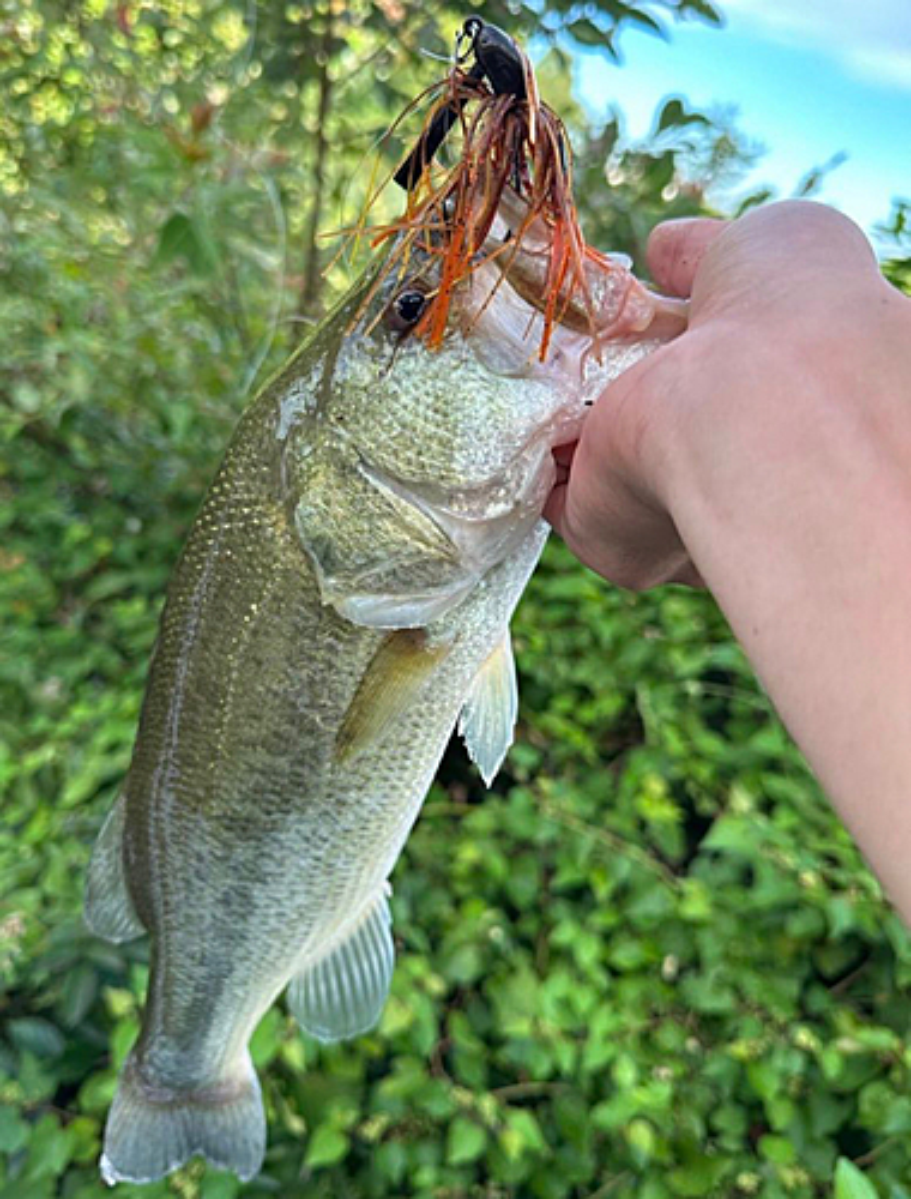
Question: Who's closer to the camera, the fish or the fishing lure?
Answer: the fishing lure

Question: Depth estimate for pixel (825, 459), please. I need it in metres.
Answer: around 0.27 m

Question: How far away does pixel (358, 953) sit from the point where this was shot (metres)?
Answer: around 0.46 m

